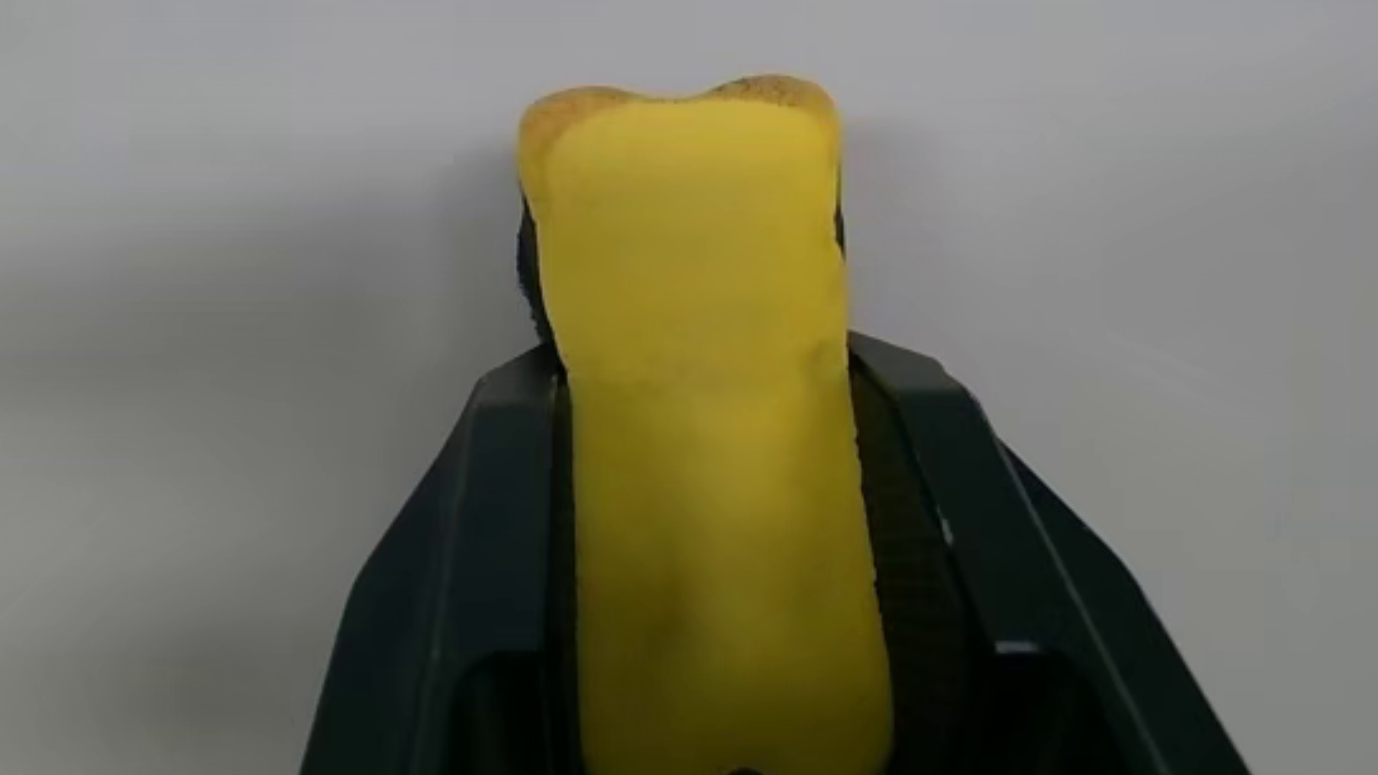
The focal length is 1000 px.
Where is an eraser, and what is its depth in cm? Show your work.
Position in the image: (702, 441)
Edges: (675, 99), (736, 770)
Size in the image = √((736 - 675)² + (770 - 99)²) = 674 px
True size ≈ 5.7 cm
Depth = focal length · true size / size in the image = 1000 · 5.7 / 674 = 8.5 cm
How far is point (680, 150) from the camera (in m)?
0.091
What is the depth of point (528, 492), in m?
0.071
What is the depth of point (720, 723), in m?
0.075
